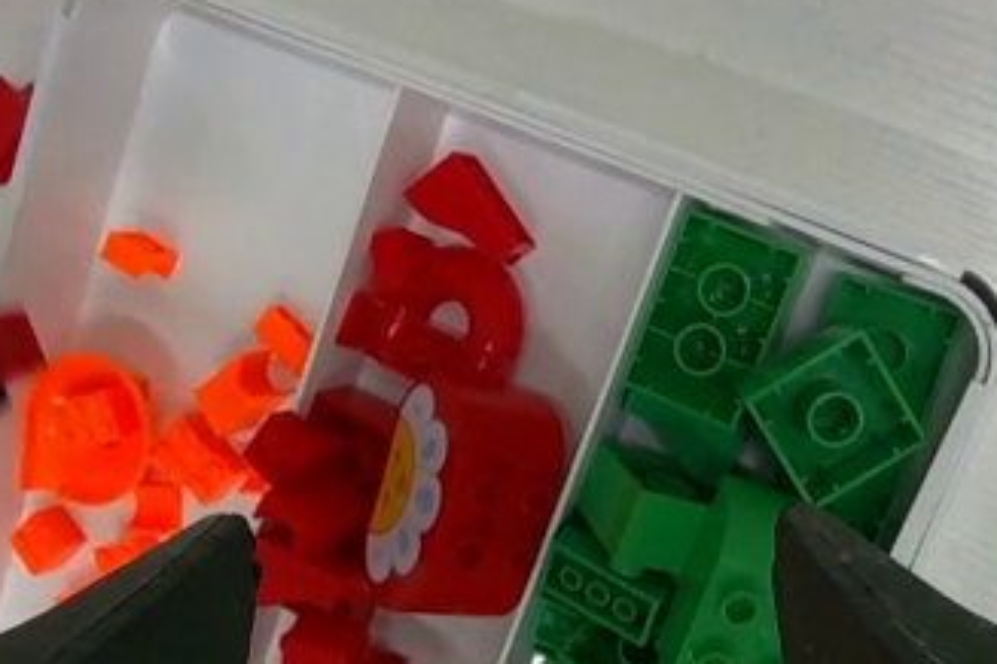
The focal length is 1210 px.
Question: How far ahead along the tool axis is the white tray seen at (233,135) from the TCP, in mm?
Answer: 210

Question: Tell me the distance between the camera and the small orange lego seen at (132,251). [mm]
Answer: 363

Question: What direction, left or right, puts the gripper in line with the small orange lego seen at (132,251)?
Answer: left

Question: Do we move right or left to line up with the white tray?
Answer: left

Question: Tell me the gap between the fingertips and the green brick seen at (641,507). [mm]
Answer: 141

